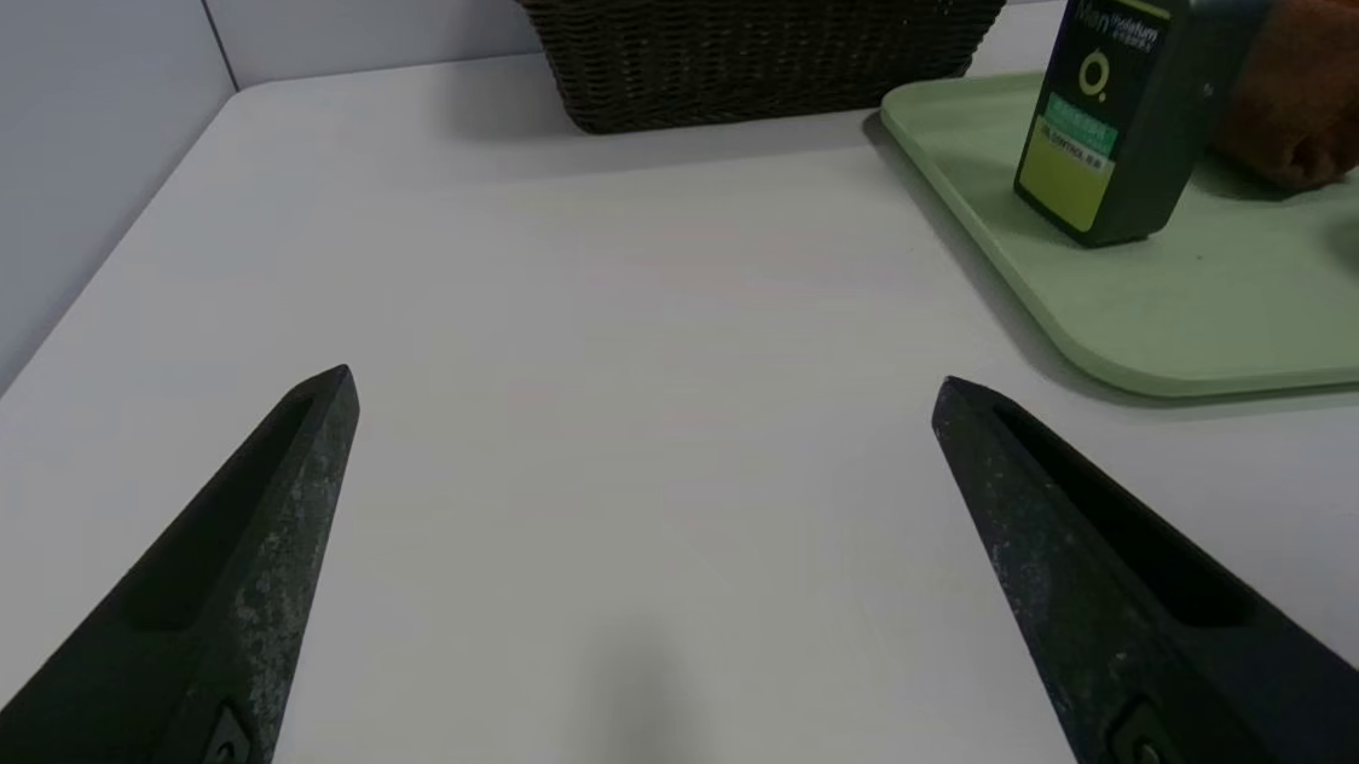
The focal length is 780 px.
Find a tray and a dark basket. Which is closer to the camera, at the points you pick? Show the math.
Tray: pixel (1206, 311), depth ≈ 29.3 cm
Dark basket: pixel (678, 51), depth ≈ 41.9 cm
Depths: 29.3 < 41.9
Closer: tray
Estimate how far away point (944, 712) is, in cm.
19.7
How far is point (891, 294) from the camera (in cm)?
32.5
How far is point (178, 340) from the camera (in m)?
0.356
